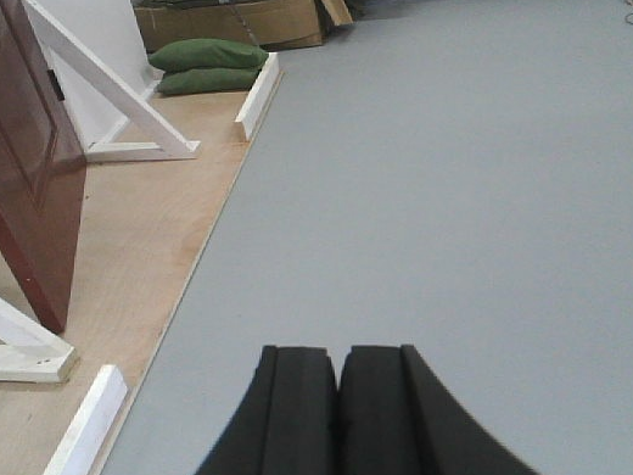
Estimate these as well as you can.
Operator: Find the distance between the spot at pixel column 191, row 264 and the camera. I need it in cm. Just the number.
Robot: 162.3
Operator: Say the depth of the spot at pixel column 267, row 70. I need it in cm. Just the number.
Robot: 248.3
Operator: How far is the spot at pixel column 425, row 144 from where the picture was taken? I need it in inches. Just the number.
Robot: 78.6
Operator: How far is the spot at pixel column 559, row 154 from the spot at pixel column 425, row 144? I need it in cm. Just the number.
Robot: 42.1
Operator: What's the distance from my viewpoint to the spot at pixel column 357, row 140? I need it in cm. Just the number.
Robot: 208.6
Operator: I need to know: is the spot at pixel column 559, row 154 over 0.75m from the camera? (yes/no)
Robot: Yes.
